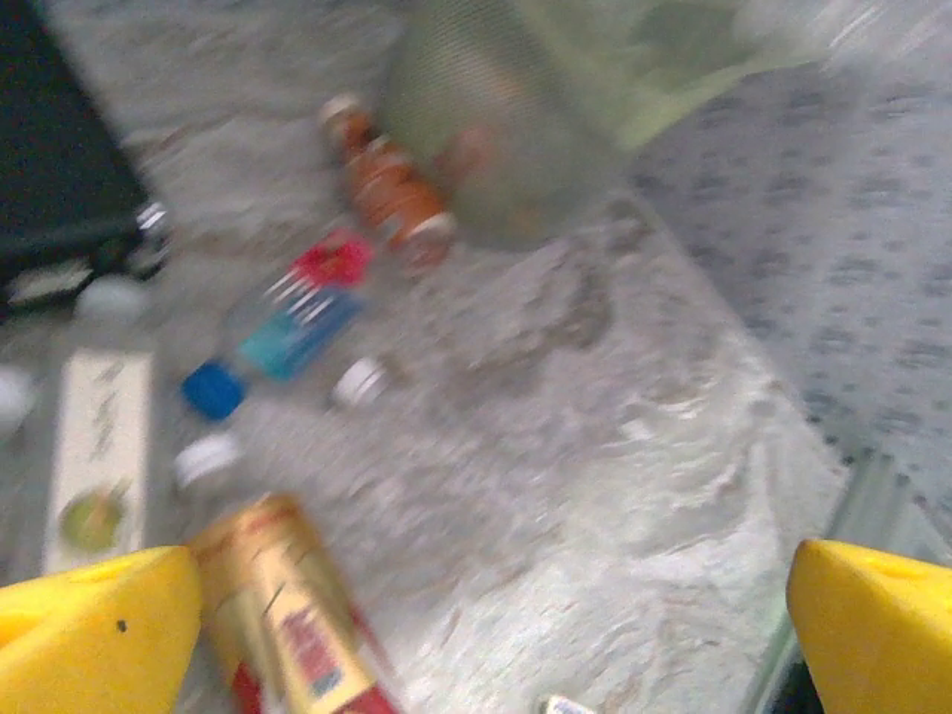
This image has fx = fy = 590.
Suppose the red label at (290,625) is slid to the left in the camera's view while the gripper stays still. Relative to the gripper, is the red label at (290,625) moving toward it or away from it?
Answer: away from it
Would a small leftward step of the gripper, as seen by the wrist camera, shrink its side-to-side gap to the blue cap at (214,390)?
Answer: yes
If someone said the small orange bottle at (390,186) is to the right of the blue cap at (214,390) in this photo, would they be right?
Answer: yes
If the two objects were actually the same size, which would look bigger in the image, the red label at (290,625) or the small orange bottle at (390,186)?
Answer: the red label
